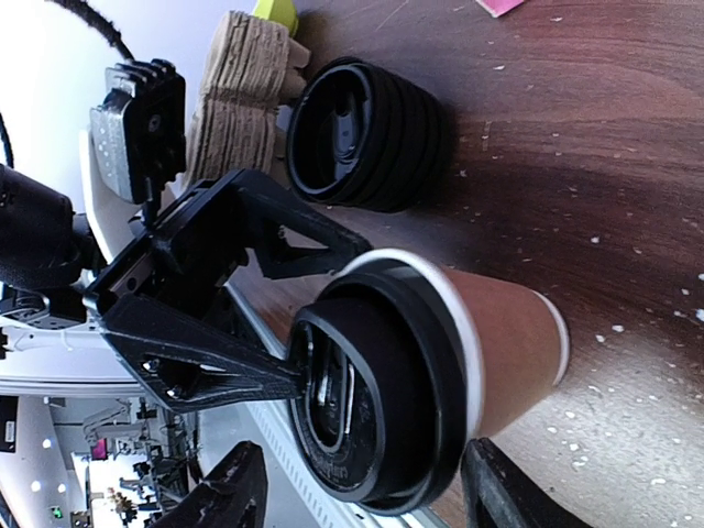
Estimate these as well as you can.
> Gripper needs to go left or right to reach the cup at 507,332?
With respect to the fingers, the cup at 507,332 is located on the right.
> What forward distance along the approach axis separates the fingertips from the cup at 507,332? Round it.
Along the gripper's pointing direction, the cup at 507,332 lies ahead of the fingertips by 4 cm.
